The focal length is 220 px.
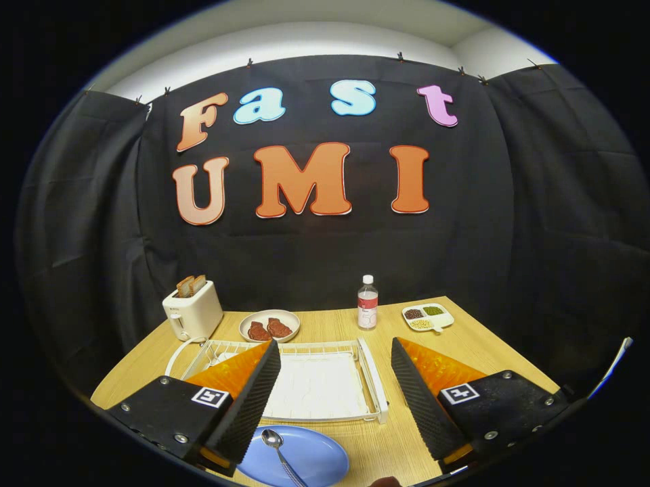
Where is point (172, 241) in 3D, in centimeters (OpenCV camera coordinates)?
(-68.3, -1.7, 82.7)

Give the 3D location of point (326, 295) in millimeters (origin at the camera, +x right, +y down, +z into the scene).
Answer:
(3, 232, 834)

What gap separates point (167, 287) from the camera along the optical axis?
2.767 feet

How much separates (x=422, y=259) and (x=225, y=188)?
0.817 m

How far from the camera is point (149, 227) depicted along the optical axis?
776 mm

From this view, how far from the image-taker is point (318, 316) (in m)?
0.721

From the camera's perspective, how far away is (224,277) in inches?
33.09

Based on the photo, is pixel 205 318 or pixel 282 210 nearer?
pixel 205 318

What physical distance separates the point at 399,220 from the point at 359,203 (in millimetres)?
161

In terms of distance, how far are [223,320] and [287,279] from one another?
305mm

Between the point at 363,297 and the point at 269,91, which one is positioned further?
the point at 269,91

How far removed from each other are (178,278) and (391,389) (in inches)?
39.26

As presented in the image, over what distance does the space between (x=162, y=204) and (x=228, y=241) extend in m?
0.401

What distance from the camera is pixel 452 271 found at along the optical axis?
800 mm

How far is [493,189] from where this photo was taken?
0.680m

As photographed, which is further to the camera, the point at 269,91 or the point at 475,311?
the point at 475,311

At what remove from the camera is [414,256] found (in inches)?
31.37

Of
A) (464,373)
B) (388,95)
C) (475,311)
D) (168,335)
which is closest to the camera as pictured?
(464,373)

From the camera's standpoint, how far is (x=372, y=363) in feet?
1.011

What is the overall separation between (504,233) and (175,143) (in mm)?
1483

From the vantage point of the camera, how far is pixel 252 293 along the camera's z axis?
0.847 metres

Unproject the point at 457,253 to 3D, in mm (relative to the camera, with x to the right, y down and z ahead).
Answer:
(534, 44, 783)

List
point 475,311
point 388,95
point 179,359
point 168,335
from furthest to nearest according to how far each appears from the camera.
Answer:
point 475,311, point 388,95, point 168,335, point 179,359
